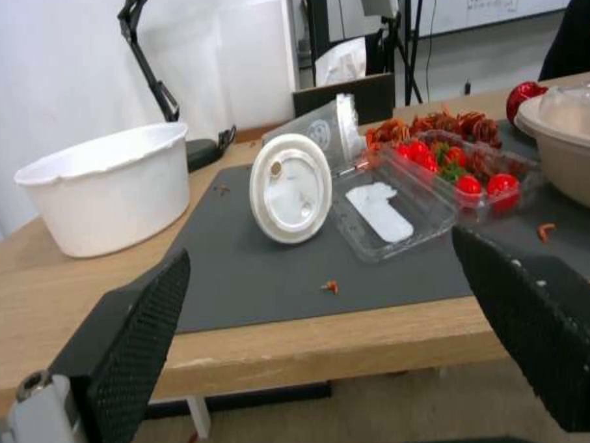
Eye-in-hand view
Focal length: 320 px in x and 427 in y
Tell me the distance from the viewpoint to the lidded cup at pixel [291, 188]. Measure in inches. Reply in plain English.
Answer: Around 13.1 inches.
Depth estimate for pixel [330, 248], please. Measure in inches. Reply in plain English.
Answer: 13.3 inches from the camera.
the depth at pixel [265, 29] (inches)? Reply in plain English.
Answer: Estimated at 28.6 inches.
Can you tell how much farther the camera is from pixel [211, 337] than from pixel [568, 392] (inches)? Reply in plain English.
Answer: Looks like 7.5 inches.
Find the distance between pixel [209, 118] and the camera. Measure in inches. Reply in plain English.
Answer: Somewhere near 33.0 inches.
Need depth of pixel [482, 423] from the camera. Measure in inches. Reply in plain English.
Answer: It's 38.4 inches away.
